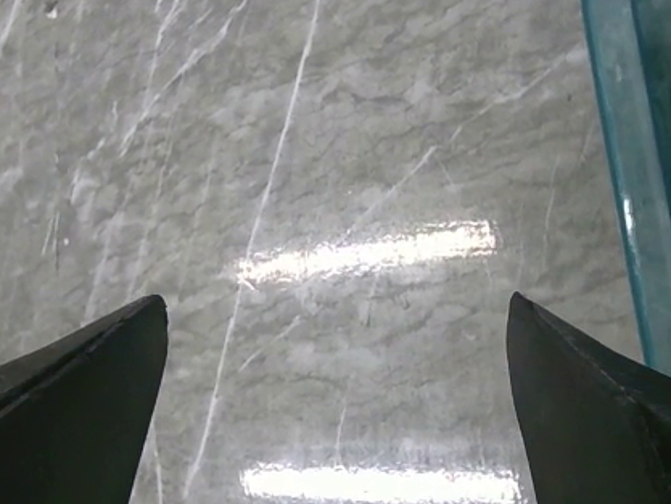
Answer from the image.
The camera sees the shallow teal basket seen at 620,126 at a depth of 176 millimetres.
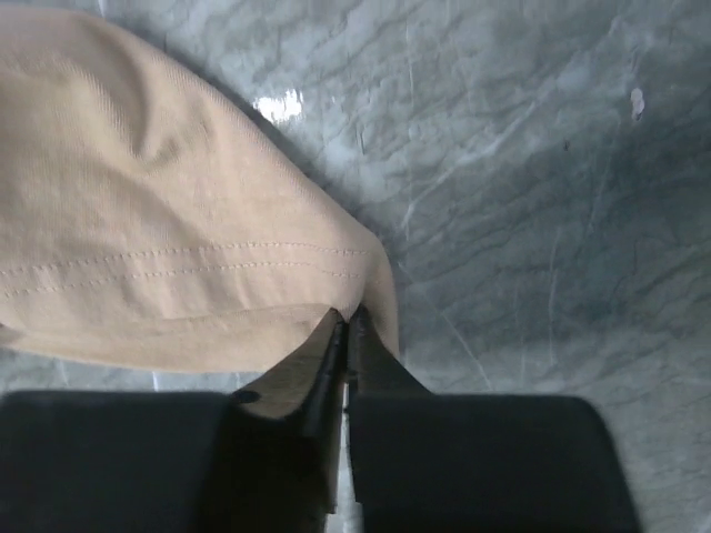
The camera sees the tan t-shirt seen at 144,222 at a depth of 143 millimetres.
